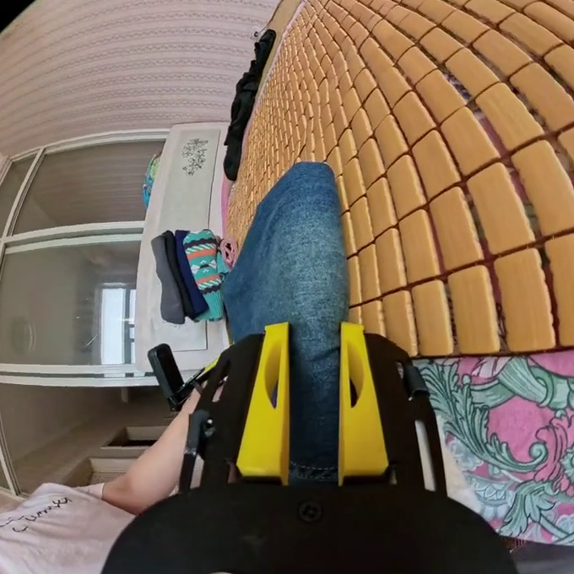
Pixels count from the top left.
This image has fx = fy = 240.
1. How far back from the lens is the spot at (x=452, y=355)?
(A) 17.4 cm (B) 8.7 cm
B
2. Checking: how far is the spot at (x=473, y=143) from my camera right now?
(A) 2.8 cm (B) 1.7 cm (C) 7.5 cm (D) 4.6 cm
C
3. What distance is the spot at (x=338, y=170) from the camera at?
(A) 9.9 cm (B) 19.2 cm (C) 71.7 cm (D) 37.1 cm
B
4. Which is nearer to the camera, would you say: the spot at (x=395, y=441) or the spot at (x=203, y=297)?
(A) the spot at (x=203, y=297) (B) the spot at (x=395, y=441)
B
5. Tell me the distance from the camera to the spot at (x=144, y=365).
(A) 233.0 cm (B) 490.6 cm (C) 110.7 cm
C
6. How far does the camera sit from the spot at (x=491, y=398)?
(A) 6.5 cm (B) 13.8 cm
A
